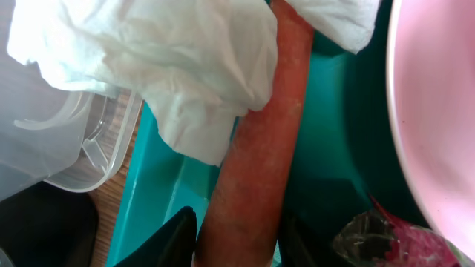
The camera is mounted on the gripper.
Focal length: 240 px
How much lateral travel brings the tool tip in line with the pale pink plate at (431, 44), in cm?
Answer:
right by 5.7 centimetres
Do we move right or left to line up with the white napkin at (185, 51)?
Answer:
left
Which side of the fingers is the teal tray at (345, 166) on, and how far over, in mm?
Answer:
right by 42 millimetres
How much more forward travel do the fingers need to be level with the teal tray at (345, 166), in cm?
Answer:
0.6 centimetres
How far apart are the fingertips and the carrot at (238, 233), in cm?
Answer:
1.8 centimetres
